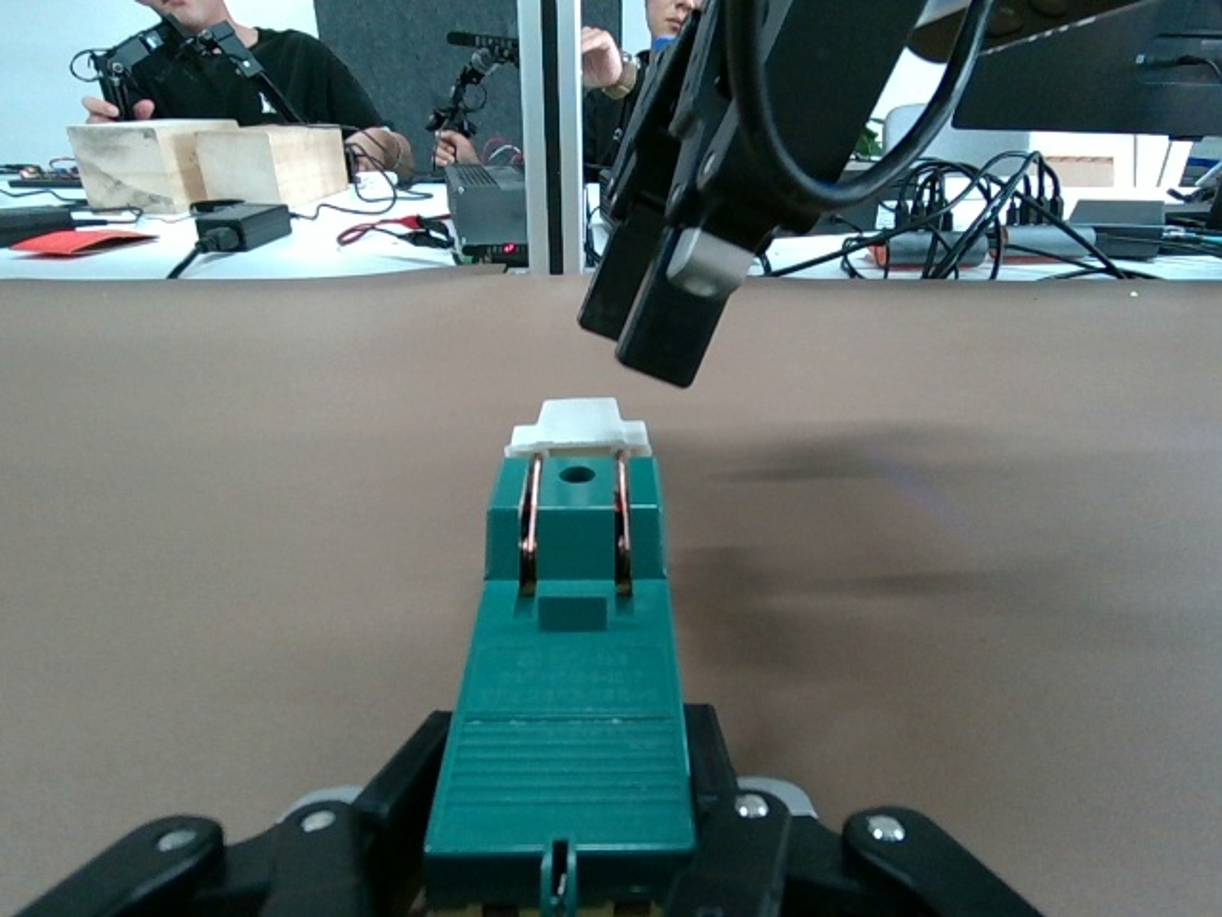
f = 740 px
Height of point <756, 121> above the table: 0.125 meters
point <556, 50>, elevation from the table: 0.154 meters
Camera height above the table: 0.130 meters
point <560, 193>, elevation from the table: 0.067 meters
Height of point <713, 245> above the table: 0.096 meters
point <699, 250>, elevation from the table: 0.095 meters
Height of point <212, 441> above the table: 0.000 meters
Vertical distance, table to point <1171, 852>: 0.000 meters
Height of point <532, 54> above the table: 0.151 meters
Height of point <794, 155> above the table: 0.118 meters
